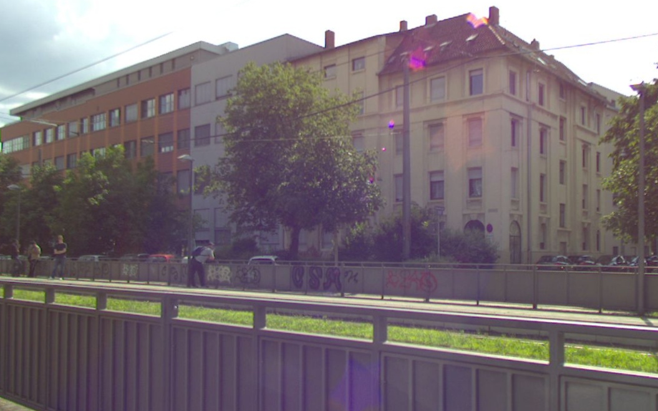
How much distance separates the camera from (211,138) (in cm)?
6330

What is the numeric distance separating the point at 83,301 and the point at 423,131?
32.2 m

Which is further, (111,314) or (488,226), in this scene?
(488,226)

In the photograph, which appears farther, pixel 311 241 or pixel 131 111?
pixel 131 111

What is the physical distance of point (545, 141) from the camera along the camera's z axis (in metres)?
47.7

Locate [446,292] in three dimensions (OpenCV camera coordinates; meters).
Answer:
(2.89, 2.09, 15.22)

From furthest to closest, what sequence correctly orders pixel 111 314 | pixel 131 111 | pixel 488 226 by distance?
pixel 131 111 > pixel 488 226 > pixel 111 314

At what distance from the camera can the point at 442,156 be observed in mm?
45398

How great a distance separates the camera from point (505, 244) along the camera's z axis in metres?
42.2

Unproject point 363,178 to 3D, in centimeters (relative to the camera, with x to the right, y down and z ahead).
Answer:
(163, -125, 2925)

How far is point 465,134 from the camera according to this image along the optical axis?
145 feet

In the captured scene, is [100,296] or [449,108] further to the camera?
[449,108]

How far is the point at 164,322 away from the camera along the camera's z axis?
44.4 ft

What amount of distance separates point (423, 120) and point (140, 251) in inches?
974

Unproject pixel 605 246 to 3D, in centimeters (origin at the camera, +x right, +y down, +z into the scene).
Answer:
(2594, 375, 5766)

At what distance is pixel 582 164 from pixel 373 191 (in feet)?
96.8

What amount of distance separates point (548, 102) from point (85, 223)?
3727 centimetres

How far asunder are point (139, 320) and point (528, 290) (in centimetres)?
866

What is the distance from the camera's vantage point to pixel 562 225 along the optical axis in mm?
50647

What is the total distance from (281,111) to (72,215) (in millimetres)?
24873

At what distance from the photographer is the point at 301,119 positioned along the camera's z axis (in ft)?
119

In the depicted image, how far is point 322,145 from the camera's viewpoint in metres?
28.5

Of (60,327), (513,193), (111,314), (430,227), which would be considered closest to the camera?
(60,327)
